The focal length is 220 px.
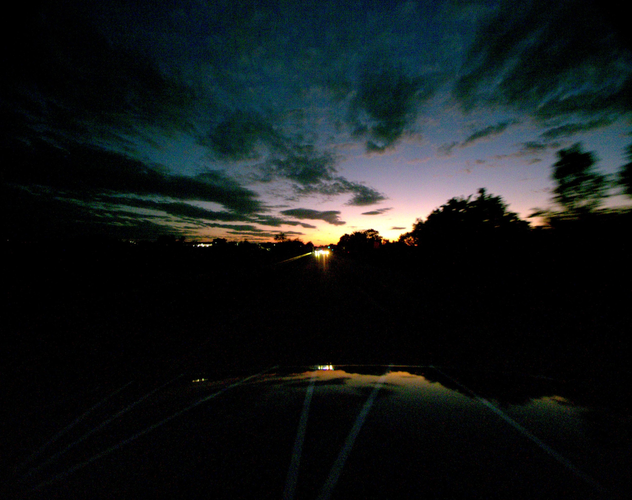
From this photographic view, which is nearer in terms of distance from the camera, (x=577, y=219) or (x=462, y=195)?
(x=577, y=219)

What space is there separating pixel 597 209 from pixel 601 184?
191 centimetres

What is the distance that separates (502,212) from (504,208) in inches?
21.8

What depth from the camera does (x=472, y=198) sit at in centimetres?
3377

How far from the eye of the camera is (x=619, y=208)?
16.1 metres

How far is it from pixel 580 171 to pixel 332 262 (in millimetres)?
23070

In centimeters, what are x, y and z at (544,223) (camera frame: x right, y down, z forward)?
(2067, -258, 2016)

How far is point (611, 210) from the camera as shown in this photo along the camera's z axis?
1656cm

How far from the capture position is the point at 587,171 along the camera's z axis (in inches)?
656

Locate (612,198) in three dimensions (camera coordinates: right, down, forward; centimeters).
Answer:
(2208, -405, 1663)

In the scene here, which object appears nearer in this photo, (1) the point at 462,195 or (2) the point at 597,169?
(2) the point at 597,169

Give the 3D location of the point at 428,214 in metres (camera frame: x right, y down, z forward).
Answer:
(20.91, -7.02, 41.64)

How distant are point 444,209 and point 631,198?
2162 cm

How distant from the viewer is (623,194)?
1483cm

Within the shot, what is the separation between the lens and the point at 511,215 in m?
27.0

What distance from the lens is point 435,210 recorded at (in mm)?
38970

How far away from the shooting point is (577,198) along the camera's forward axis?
17.0 meters

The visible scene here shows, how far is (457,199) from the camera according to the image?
34.1m

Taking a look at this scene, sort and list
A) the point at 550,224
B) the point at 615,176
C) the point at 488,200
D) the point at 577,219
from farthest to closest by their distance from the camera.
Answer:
the point at 488,200 → the point at 550,224 → the point at 577,219 → the point at 615,176

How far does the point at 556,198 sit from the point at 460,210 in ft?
53.5

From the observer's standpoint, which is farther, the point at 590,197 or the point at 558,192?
the point at 558,192

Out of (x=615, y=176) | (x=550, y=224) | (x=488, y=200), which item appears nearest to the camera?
(x=615, y=176)

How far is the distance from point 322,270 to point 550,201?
2016cm
